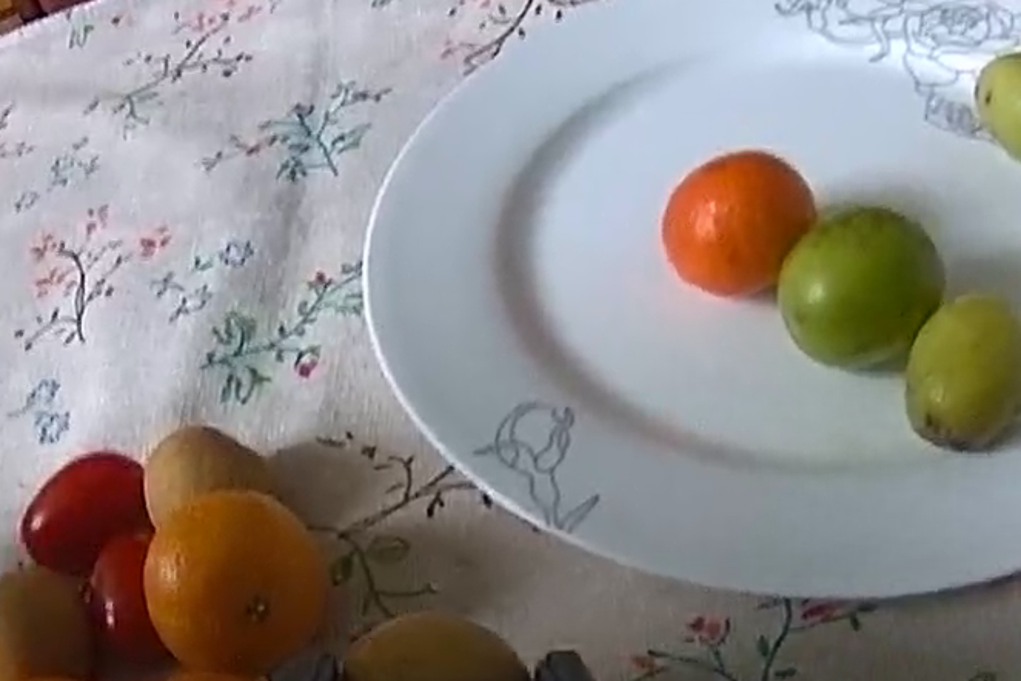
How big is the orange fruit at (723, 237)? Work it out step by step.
Actual size ≈ 3.2 cm
Edges: (693, 285), (775, 156)
Apparent size = √((775 - 693)² + (285 - 156)²) = 153 px
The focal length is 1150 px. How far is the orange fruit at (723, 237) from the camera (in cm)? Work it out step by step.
Depth = focal length × actual size / apparent size = 1150 × 3.2 / 153 = 24.1 cm
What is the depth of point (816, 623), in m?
0.185
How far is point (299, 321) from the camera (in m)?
0.278
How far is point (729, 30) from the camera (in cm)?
29.7
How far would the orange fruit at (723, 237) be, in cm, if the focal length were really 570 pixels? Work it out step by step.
Depth = focal length × actual size / apparent size = 570 × 3.2 / 153 = 11.9 cm
